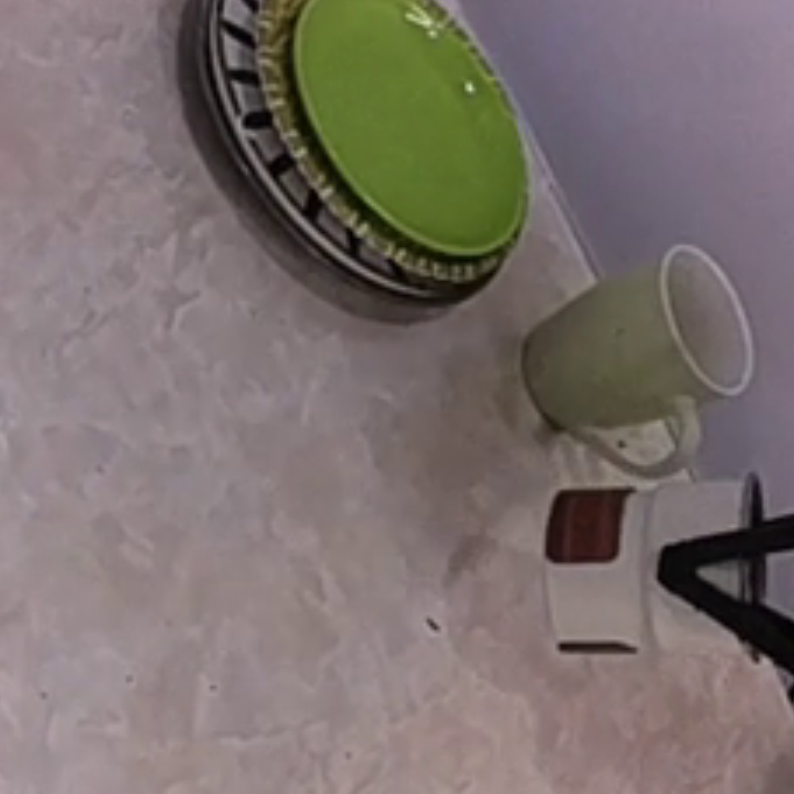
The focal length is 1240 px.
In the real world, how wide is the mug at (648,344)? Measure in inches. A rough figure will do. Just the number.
4
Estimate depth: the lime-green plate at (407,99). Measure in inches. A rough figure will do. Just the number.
23
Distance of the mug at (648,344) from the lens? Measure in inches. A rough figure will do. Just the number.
24
